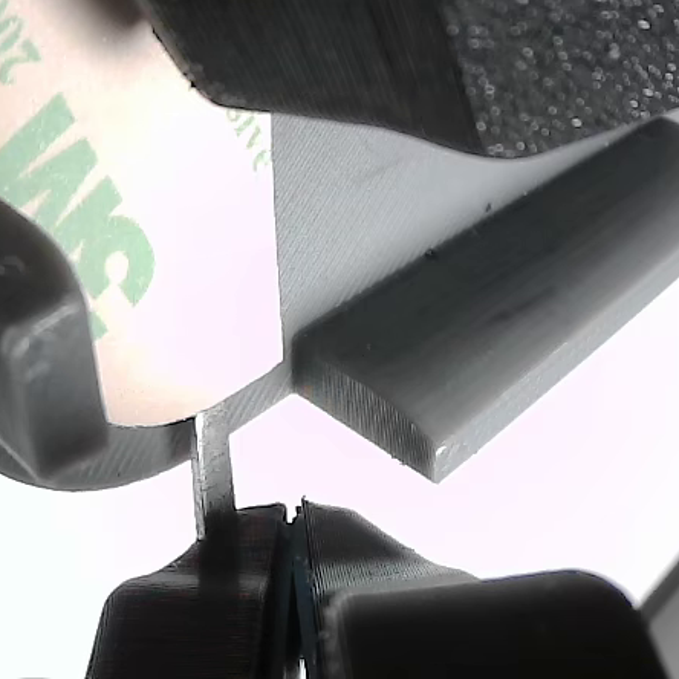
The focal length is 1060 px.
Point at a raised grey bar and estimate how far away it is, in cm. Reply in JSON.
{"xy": [525, 298], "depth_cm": 12.9}
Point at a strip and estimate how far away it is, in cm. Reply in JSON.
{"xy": [113, 219], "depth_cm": 8.8}
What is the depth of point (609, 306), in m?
0.133
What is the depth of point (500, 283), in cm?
13.0
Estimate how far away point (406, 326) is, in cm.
12.2
